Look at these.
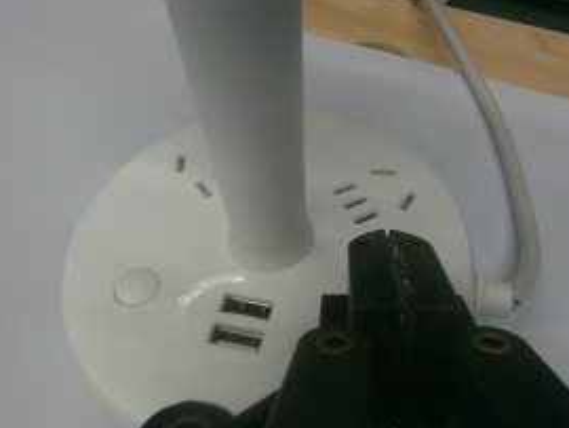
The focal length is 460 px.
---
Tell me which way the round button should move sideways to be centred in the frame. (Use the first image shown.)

Right

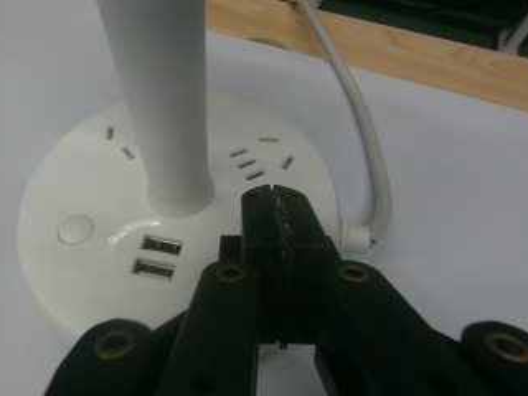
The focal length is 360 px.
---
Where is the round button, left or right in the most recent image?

Left

